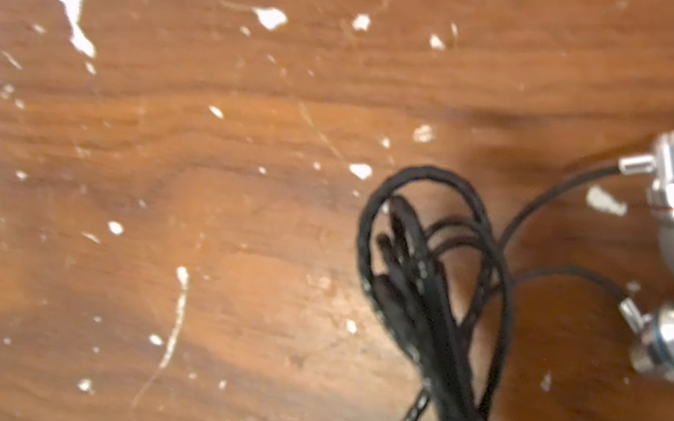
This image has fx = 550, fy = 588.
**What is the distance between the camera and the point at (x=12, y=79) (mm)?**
172

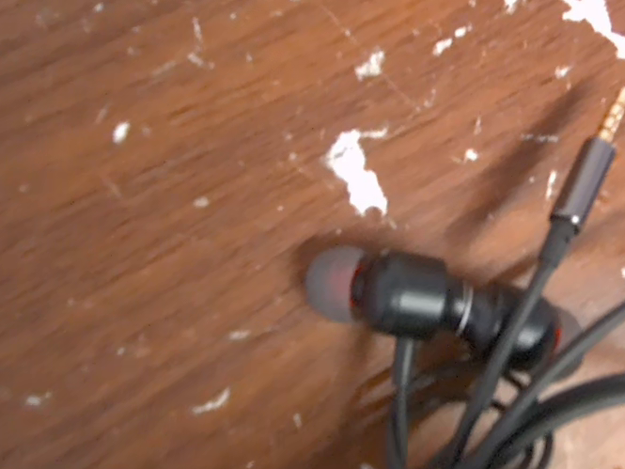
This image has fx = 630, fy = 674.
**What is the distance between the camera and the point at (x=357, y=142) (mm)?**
109

